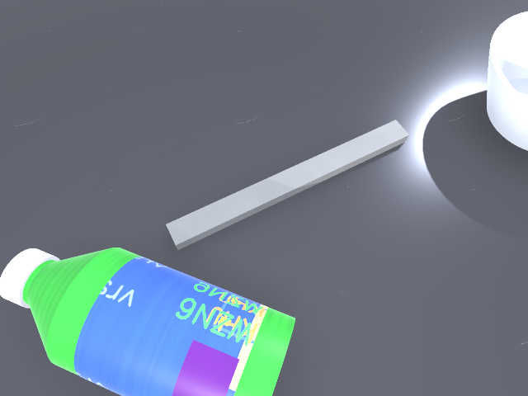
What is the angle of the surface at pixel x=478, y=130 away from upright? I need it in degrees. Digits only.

90

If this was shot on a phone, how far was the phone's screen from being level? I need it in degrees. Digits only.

28

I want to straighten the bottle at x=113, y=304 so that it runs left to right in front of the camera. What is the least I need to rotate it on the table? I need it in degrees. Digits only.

21

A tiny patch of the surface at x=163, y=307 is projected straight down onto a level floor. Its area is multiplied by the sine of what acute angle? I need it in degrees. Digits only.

73

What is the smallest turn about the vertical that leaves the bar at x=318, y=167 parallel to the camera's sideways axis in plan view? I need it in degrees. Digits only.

29

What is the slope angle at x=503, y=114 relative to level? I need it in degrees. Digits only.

63

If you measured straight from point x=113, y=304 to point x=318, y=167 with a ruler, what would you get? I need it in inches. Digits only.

7

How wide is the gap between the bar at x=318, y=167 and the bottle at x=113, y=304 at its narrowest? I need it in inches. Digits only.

1

